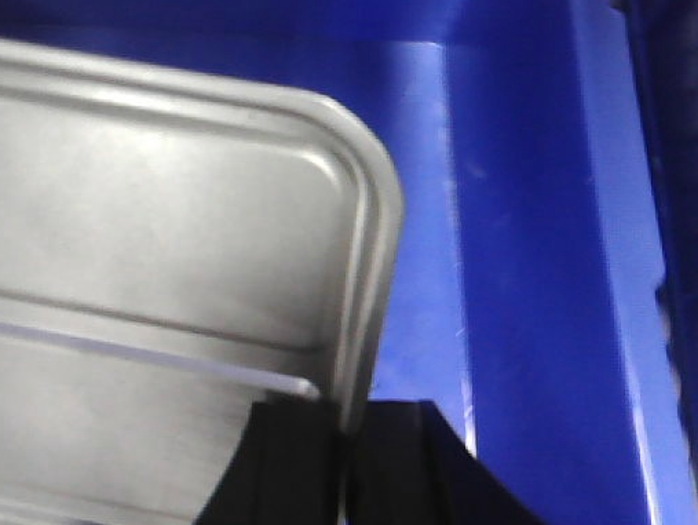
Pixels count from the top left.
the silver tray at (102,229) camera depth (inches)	5.0
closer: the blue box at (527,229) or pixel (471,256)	blue box at (527,229)
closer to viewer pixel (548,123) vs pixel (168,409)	pixel (168,409)
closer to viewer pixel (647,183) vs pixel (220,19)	pixel (647,183)
